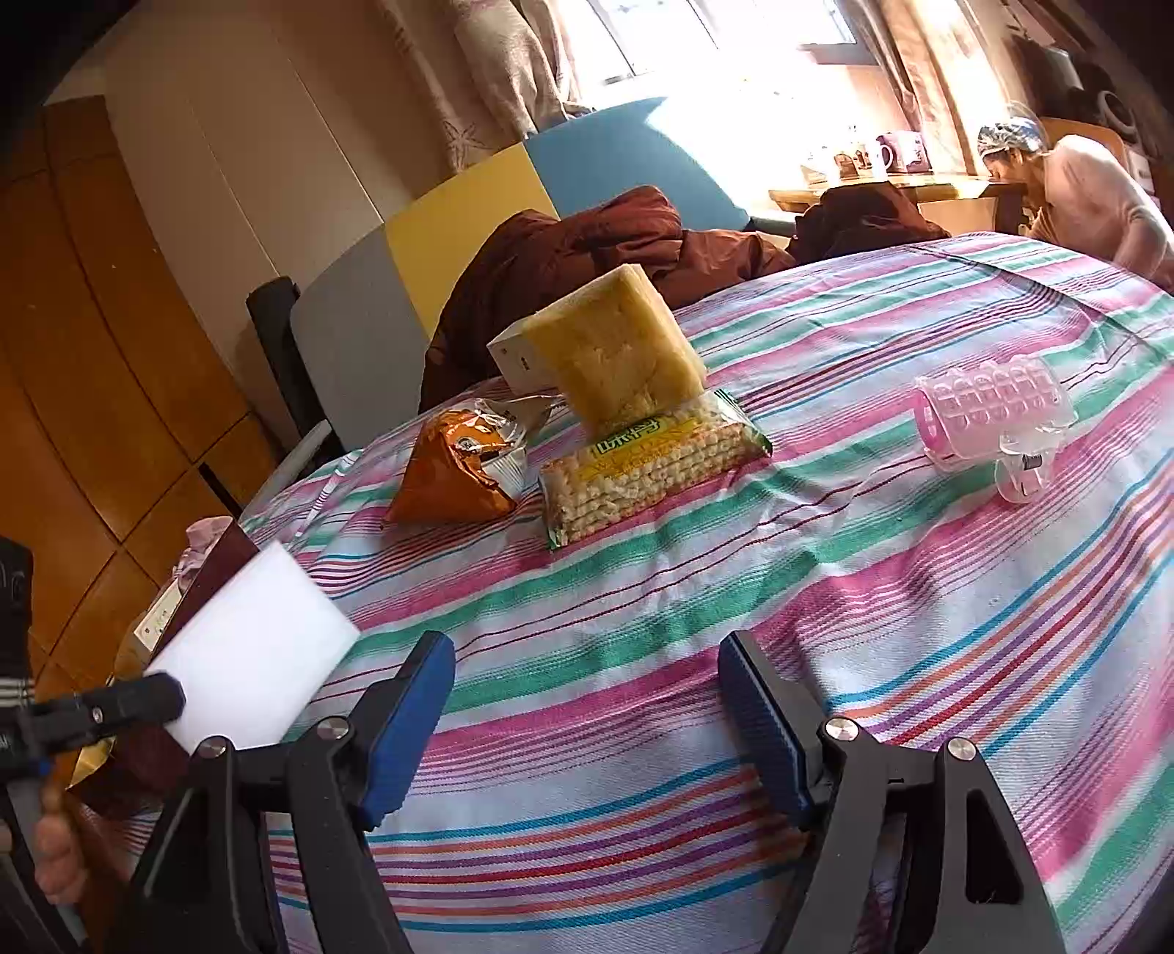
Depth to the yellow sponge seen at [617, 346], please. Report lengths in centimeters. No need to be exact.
20cm.
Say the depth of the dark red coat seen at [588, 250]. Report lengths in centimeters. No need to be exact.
34cm.
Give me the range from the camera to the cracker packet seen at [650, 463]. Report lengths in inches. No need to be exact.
7in.
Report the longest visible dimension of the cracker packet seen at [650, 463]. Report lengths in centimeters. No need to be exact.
10cm.
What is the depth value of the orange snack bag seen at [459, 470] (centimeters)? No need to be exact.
21cm.
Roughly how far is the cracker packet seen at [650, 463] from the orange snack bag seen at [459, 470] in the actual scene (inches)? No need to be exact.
4in.
